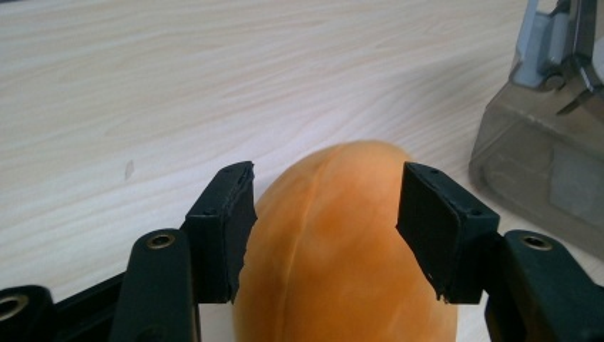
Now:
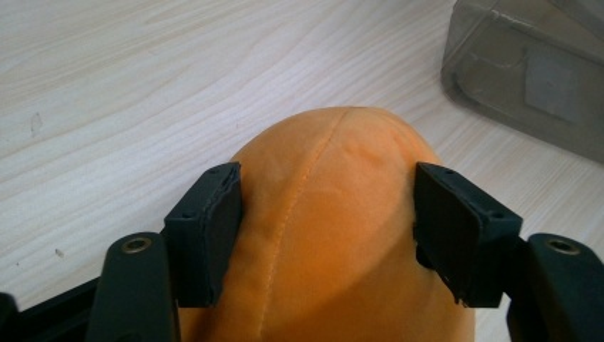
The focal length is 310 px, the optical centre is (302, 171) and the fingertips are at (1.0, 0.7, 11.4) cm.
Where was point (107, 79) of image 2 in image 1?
[187, 139]
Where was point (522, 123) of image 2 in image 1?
[544, 220]
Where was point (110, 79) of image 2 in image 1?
[189, 139]
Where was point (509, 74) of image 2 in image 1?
[536, 174]
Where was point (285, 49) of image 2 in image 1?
[333, 129]
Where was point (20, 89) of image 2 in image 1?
[123, 140]
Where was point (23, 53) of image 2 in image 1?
[130, 113]
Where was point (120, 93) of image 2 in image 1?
[195, 152]
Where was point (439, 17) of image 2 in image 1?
[473, 114]
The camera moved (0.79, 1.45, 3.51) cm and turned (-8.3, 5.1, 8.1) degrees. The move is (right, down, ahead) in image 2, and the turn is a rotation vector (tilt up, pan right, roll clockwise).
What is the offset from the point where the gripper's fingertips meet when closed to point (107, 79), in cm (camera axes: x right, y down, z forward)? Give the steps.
In image 1: (187, 139)
Lens distortion: small
Corrected for the turn = (187, 139) rotated by (8.3, -5.1, -8.1) degrees = (145, 110)
Shift in x = 145 - 107 = 38 px
Pixels from centre = 145 - 302 = -157 px
Depth = (focal length · move right - pixels from centre · move ahead) / shift = (310 · 0.79 - (-157) · 3.51) / 38 = (244.9 - (-551.07)) / 38 = 795.97 / 38 = 20.9 cm
Right of the camera = (x - centre x) · depth / focal length = (107 - 302) · 20.9 / 310 = -13.1 cm
Down from the camera = (y - centre y) · depth / focal length = (79 - 171) · 20.9 / 310 = -6.2 cm
Offset = (right, down, depth) - fingertips = (-13.1, -6.2, 20.9) - (1.0, 0.7, 11.4) = (-14.1, -6.9, 9.5) cm
Is that point where the fingertips would close? no
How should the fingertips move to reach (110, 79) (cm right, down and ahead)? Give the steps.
In image 1: (189, 139)
Lens distortion: small
Corrected for the turn = (189, 139) rotated by (8.3, -5.1, -8.1) degrees = (147, 110)
Shift in x = 147 - 110 = 37 px
Pixels from centre = 147 - 302 = -155 px
Depth = (focal length · move right - pixels from centre · move ahead) / shift = (310 · 0.79 - (-155) · 3.51) / 37 = (244.9 - (-544.05)) / 37 = 788.95 / 37 = 21.3 cm
Right of the camera = (x - centre x) · depth / focal length = (110 - 302) · 21.3 / 310 = -13.2 cm
Down from the camera = (y - centre y) · depth / focal length = (79 - 171) · 21.3 / 310 = -6.3 cm
Offset = (right, down, depth) - fingertips = (-13.2, -6.3, 21.3) - (1.0, 0.7, 11.4) = (-14.2, -7.0, 9.9) cm
Is that point where the fingertips would close? no
